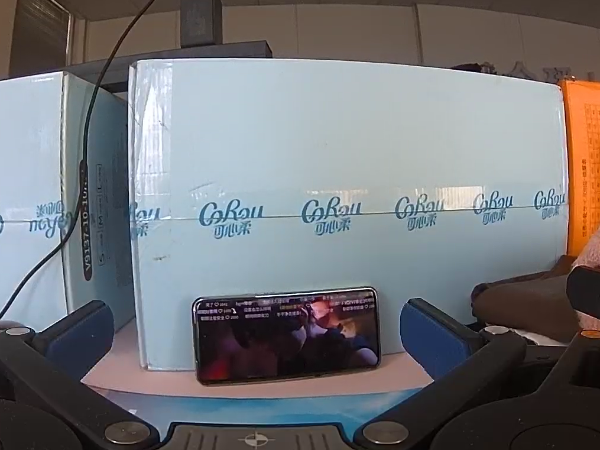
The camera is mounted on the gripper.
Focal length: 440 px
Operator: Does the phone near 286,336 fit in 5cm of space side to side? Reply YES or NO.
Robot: NO
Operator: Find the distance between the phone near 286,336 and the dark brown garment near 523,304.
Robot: Approximately 20.8cm.
